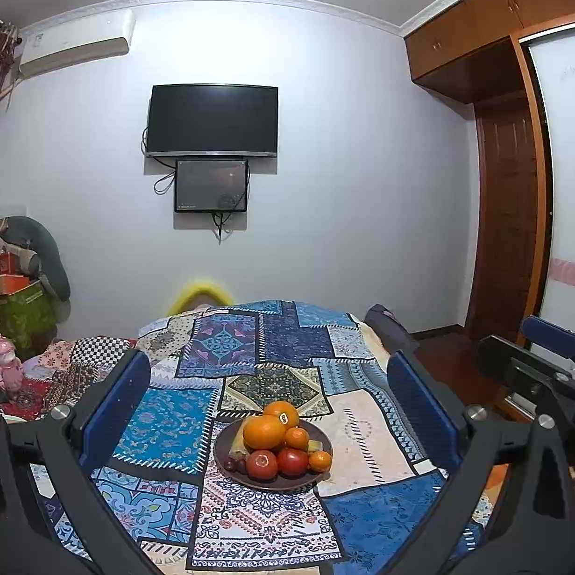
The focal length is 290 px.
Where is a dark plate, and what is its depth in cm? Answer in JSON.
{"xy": [220, 455], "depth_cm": 38.2}
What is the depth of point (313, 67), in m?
1.504
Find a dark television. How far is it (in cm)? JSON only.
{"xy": [213, 120], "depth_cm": 140.3}
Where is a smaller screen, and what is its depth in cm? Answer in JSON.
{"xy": [210, 186], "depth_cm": 146.9}
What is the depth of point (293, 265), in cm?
173.3
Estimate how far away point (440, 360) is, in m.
1.769
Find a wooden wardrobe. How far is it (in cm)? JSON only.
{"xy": [502, 211], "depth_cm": 164.4}
